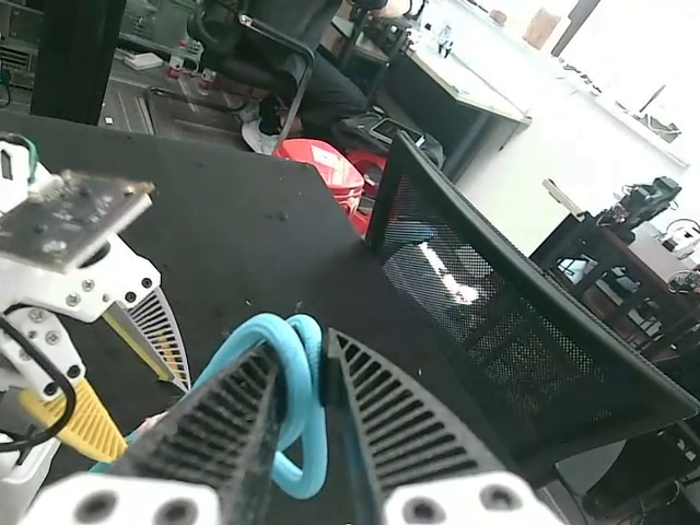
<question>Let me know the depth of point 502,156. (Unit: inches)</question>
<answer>It's 101.8 in away.</answer>
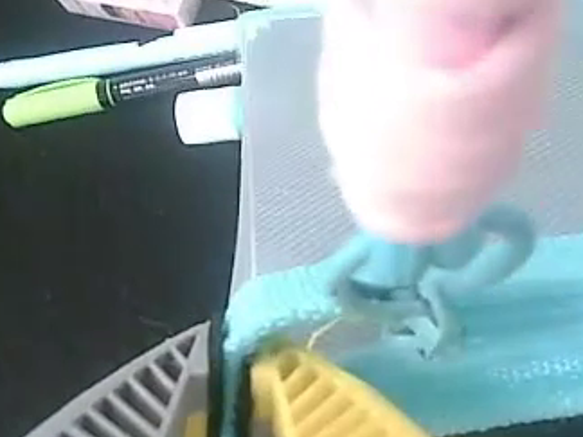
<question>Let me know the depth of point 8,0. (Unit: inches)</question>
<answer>It's 15.2 in away.</answer>
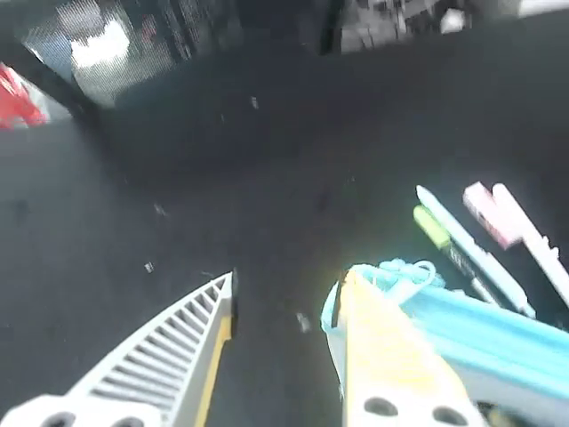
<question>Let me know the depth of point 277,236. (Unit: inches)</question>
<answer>It's 16.1 in away.</answer>
